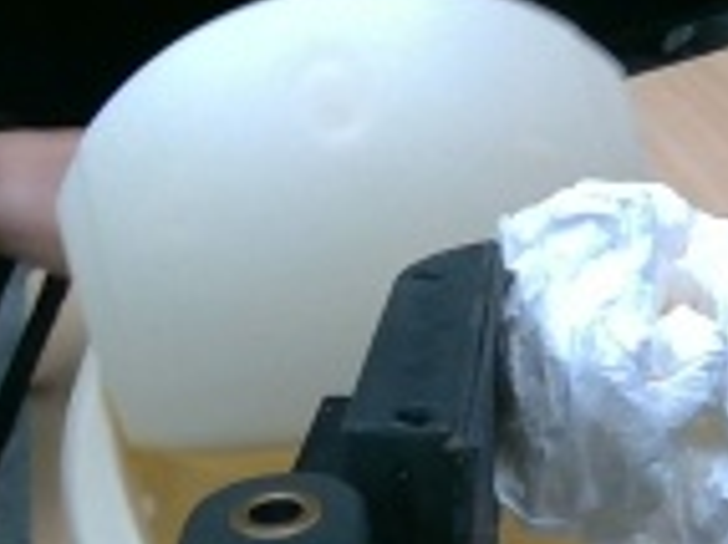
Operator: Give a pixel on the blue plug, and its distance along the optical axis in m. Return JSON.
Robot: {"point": null, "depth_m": null}
Operator: Let me know the depth of pixel 272,129. I need it in m. Return JSON.
Robot: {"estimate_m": 0.159}
Operator: Pixel 562,307 — depth (m)? Return JSON.
Robot: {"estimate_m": 0.093}
Operator: Order pixel 547,165 and the crumpled paper wad by distance to the camera: which is closest? Return JSON.
Robot: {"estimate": "crumpled paper wad"}
